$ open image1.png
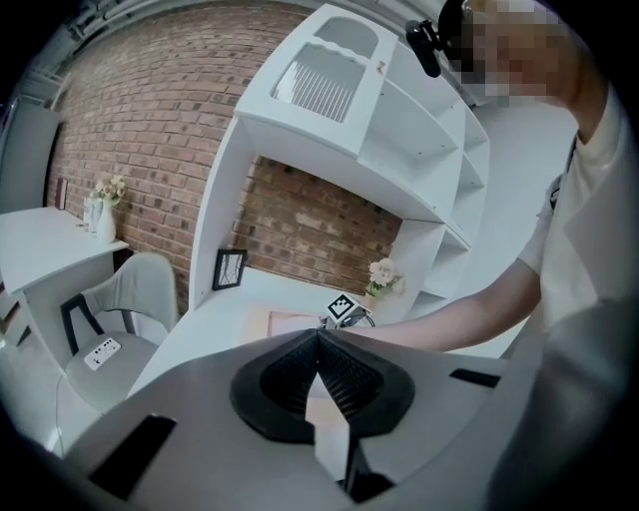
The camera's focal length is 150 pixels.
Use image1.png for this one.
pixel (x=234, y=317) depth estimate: 40.2 cm.
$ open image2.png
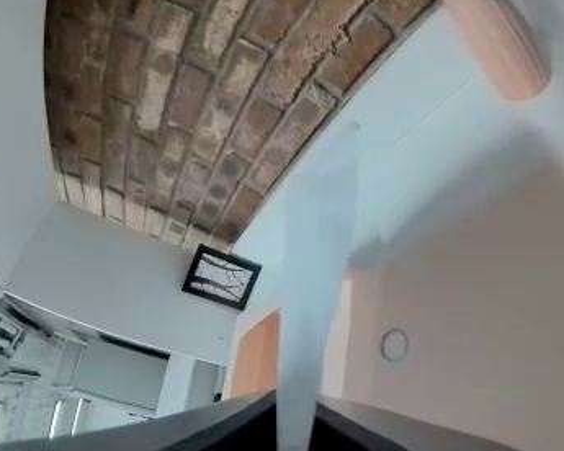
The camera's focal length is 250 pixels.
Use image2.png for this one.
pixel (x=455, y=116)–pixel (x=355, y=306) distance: 24.0 cm.
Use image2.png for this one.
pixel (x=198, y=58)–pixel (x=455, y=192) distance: 38.0 cm.
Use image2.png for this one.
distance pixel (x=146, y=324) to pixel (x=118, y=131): 38.9 cm.
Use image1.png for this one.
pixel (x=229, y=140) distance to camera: 26.0 cm.
